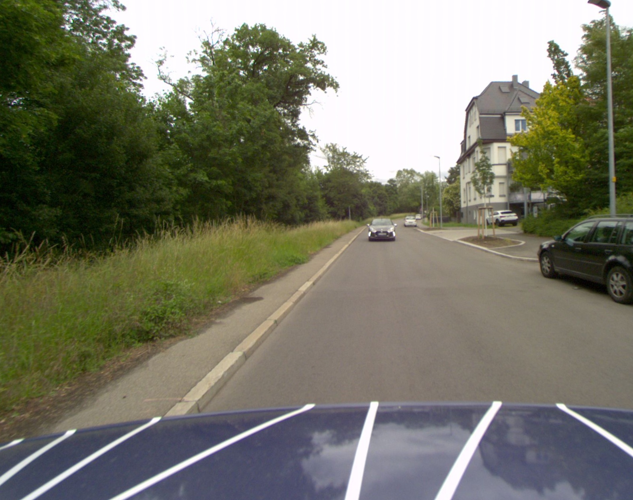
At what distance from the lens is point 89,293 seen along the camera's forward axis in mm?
4737

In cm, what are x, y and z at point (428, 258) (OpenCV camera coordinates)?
(420, 33, 1292)

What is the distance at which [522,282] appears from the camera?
7862mm

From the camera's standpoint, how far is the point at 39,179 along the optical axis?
41.0ft

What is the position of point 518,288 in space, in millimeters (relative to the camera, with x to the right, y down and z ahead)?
(4404, 843, 7330)

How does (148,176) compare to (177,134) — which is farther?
(177,134)

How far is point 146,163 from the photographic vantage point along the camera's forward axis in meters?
14.7

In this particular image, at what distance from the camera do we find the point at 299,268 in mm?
11671

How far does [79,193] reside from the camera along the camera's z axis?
14237 millimetres

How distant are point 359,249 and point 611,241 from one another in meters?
12.8

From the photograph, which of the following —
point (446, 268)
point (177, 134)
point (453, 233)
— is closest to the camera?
point (446, 268)

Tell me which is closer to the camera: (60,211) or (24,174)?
(24,174)

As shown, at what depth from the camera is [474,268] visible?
10196 mm

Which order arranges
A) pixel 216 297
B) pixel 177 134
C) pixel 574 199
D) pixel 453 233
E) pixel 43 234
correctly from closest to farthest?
1. pixel 216 297
2. pixel 43 234
3. pixel 574 199
4. pixel 177 134
5. pixel 453 233

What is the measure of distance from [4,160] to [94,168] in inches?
93.5

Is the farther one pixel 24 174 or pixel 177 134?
pixel 177 134

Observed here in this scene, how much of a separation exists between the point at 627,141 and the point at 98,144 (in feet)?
71.4

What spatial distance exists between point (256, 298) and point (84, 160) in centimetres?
992

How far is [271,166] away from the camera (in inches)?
1272

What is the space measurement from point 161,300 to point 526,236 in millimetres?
20789

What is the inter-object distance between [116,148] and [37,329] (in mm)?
10279

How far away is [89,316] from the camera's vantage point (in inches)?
185

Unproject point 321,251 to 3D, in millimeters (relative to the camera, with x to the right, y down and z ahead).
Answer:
(401, 48, 16759)
